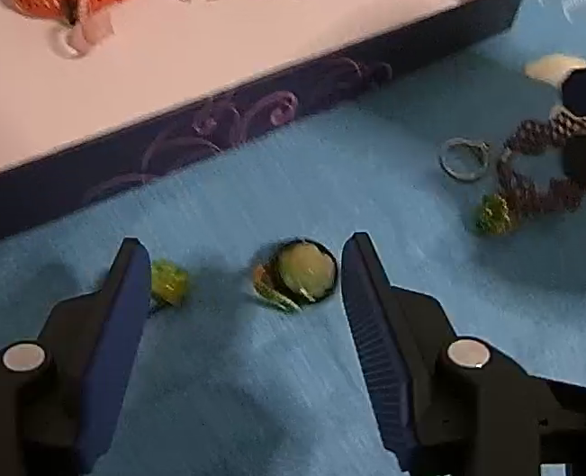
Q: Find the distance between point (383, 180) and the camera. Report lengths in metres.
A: 0.196 metres
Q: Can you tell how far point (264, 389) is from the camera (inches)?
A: 5.9 inches
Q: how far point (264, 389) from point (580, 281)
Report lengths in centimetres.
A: 11.4 centimetres
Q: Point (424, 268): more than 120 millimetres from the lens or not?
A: yes
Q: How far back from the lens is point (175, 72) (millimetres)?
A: 215 millimetres
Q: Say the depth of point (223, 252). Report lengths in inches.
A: 6.8 inches
